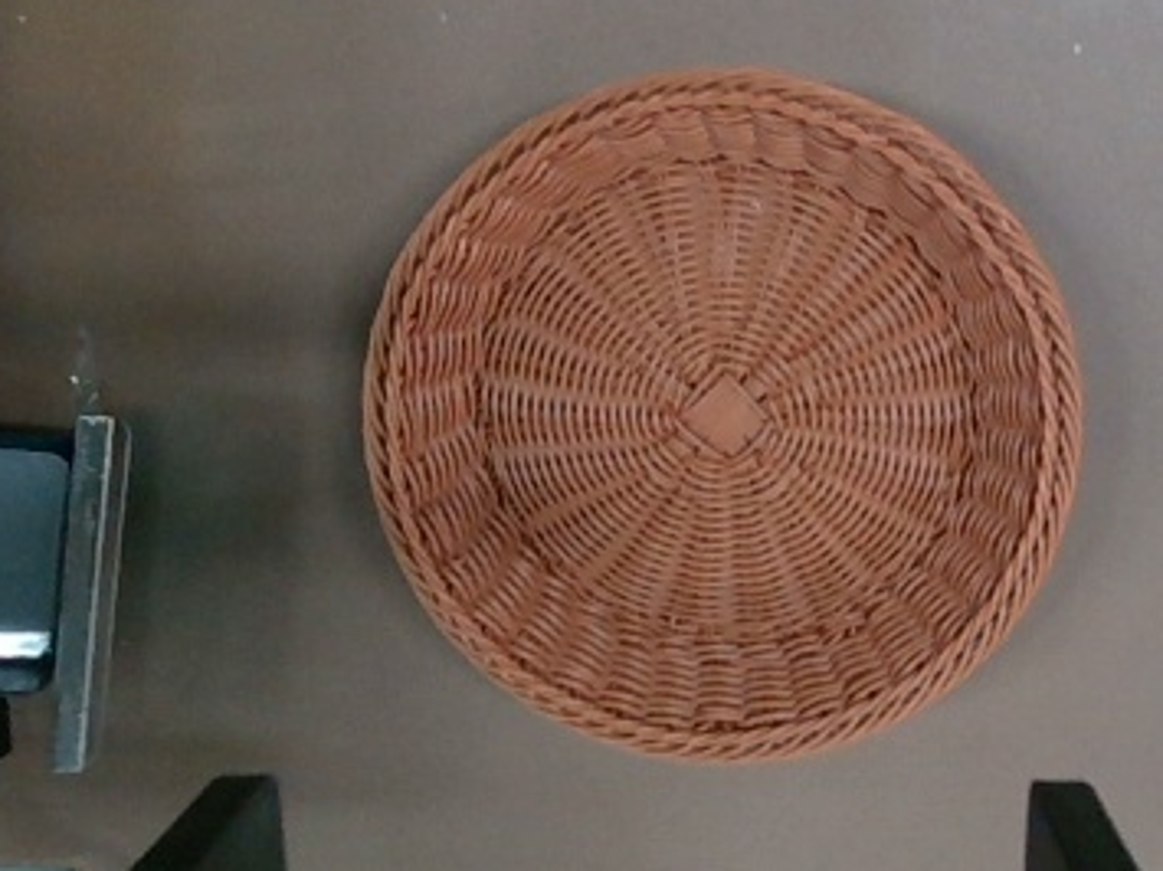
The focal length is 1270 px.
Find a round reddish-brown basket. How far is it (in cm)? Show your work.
Position in the image: (725, 407)
Edge pixels: (365, 414), (1079, 414)
Size in pixels = 1079 - 365 = 714 px
Real size: about 29.0 cm
Depth = focal length * real size / size in pixels = 1270 * 29.0 / 714 = 51.6 cm
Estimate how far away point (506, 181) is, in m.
0.499
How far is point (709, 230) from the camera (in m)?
0.541
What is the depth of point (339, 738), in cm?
61.7
